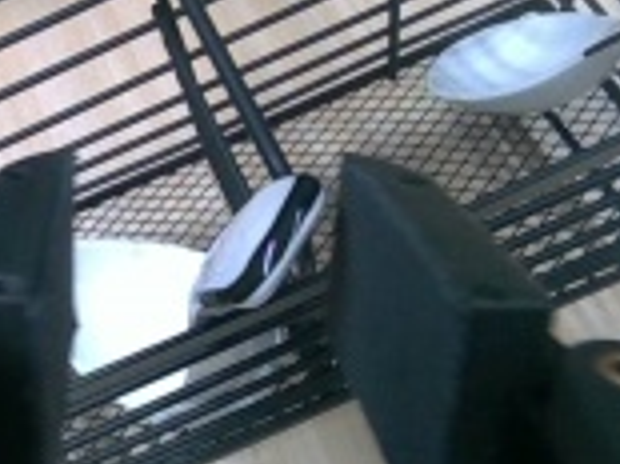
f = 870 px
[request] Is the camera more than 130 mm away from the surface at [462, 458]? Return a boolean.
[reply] false
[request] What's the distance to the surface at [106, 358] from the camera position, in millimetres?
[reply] 208 mm.
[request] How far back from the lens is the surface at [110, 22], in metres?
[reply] Somewhere near 0.304 m.
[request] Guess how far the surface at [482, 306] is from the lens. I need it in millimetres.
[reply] 73 mm or so.
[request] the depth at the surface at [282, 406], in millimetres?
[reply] The depth is 213 mm.
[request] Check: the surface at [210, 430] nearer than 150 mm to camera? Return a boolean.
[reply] false
